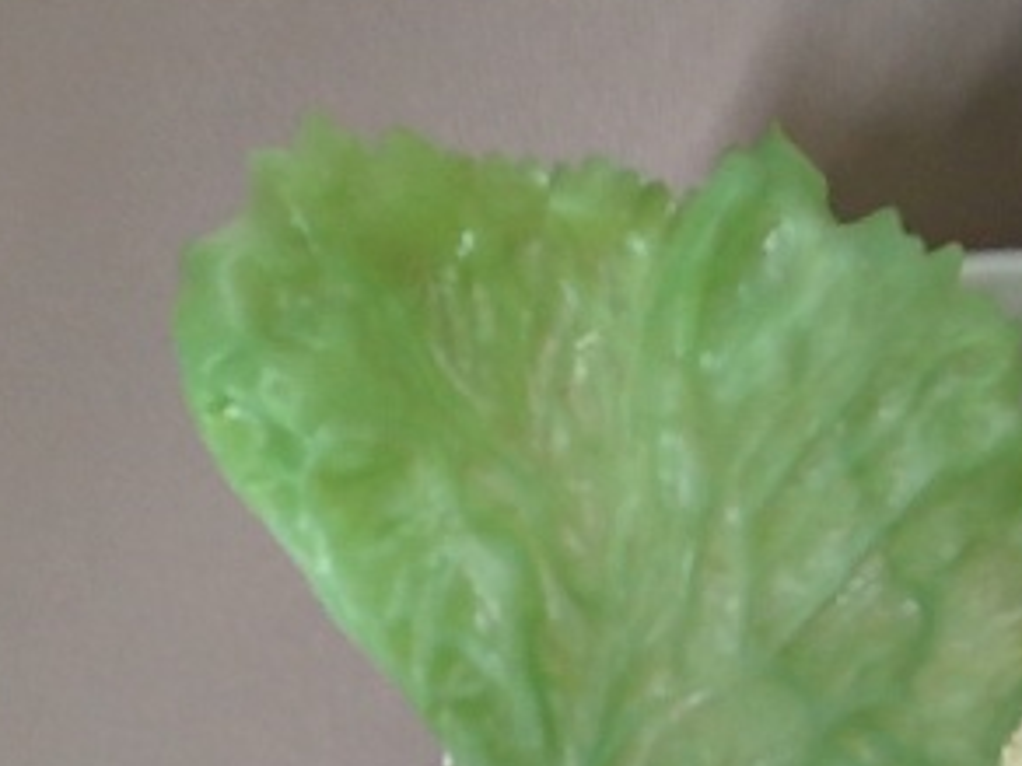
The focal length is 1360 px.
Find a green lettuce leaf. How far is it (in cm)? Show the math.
Position in the image: (670, 484)
Edge pixels: (353, 635), (976, 294)
Span in pixels = sqrt((976 - 353)**2 + (635 - 294)**2) = 710 px
Real span ~ 7.7 cm
Distance = focal length * real span / span in pixels = 1360 * 7.7 / 710 = 14.7 cm
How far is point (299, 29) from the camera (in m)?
0.24
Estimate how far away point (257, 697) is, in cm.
28.6
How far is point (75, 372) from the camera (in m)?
0.28
